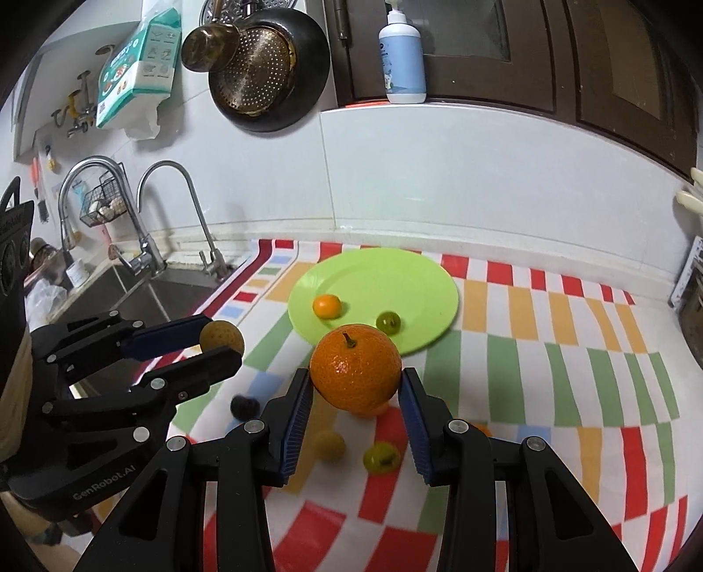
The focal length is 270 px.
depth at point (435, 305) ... 32 centimeters.
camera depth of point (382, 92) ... 34 centimeters.
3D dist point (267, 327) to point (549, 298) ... 41 centimeters.
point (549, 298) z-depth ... 33 centimeters.
